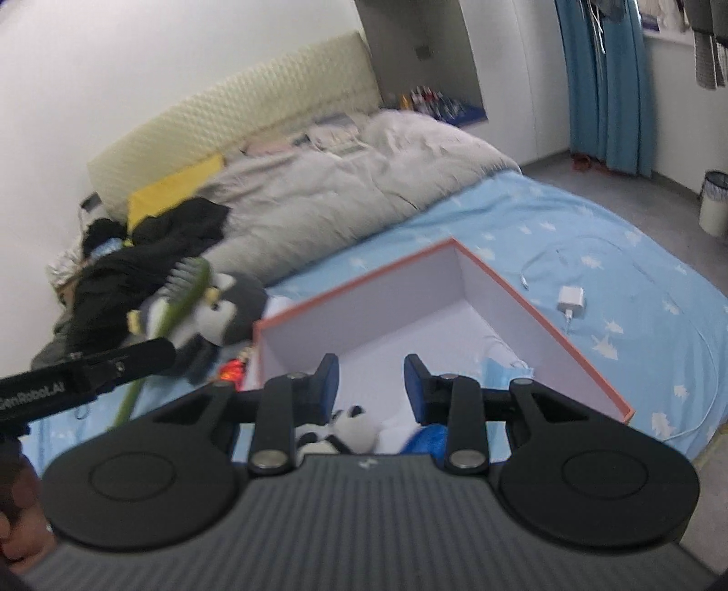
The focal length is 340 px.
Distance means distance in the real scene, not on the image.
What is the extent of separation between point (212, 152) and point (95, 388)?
193.9cm

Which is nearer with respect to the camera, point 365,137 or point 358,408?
point 358,408

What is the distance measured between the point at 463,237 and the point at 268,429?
2.120 feet

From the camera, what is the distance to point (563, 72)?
1.596 metres

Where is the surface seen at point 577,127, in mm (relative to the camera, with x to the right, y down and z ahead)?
(1402, -1049, 1799)

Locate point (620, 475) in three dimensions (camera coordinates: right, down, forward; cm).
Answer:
(4.6, 3.6, 4.2)

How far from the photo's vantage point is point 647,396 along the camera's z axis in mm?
292

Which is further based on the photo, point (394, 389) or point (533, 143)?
point (533, 143)

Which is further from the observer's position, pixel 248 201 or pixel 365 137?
pixel 365 137

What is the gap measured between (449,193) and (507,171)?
23.5 cm

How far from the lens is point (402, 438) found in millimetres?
380

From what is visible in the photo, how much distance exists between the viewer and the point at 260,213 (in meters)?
0.900

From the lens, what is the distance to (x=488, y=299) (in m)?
0.438

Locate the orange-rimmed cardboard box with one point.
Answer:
(546, 328)

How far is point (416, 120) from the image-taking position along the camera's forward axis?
112.5 cm

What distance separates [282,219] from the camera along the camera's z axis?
0.730m

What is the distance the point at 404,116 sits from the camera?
3.897ft

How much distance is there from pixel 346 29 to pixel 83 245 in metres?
2.052
